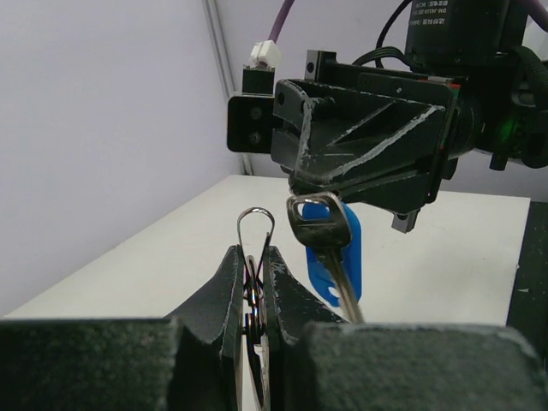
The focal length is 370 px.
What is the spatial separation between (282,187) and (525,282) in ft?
1.697

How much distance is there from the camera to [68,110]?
0.644 metres

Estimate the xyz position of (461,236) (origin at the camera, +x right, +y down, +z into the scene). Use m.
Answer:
(0.293, 0.049, 0.588)

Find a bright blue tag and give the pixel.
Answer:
(352, 253)

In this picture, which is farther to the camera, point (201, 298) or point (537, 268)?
point (537, 268)

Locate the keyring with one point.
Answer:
(256, 224)

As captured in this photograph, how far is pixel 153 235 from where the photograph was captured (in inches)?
30.80

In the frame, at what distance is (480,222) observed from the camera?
2.016 ft

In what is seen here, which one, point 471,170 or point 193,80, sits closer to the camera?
point 471,170

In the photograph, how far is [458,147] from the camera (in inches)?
9.77

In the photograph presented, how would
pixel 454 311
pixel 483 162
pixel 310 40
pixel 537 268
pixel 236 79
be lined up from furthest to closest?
pixel 236 79, pixel 310 40, pixel 483 162, pixel 537 268, pixel 454 311

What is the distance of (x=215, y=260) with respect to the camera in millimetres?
650

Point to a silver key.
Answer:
[317, 224]

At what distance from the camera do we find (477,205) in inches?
26.01

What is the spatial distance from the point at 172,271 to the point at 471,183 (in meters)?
0.606

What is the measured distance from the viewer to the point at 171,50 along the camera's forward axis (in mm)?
795

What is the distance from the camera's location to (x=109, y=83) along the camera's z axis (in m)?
0.696

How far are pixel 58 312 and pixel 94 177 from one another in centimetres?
25.4

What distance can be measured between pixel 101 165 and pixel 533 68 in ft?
2.262

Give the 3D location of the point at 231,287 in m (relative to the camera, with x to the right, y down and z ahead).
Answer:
(-0.011, 0.021, 0.097)
